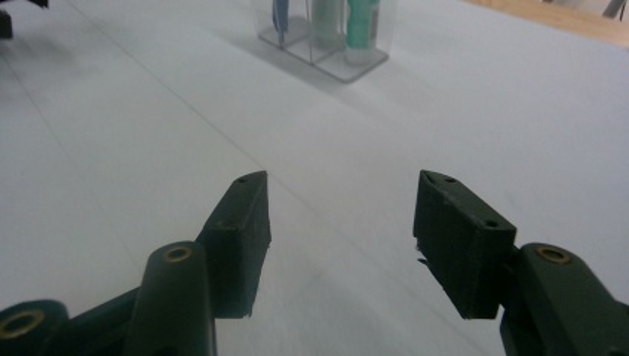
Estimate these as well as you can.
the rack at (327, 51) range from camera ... 26.4 cm.
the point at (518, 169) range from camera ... 20.1 cm.
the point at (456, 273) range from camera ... 8.0 cm.
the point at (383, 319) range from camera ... 15.1 cm.
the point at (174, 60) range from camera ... 30.8 cm.
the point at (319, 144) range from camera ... 22.5 cm.
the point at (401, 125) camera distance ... 23.2 cm.
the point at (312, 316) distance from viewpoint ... 15.4 cm.
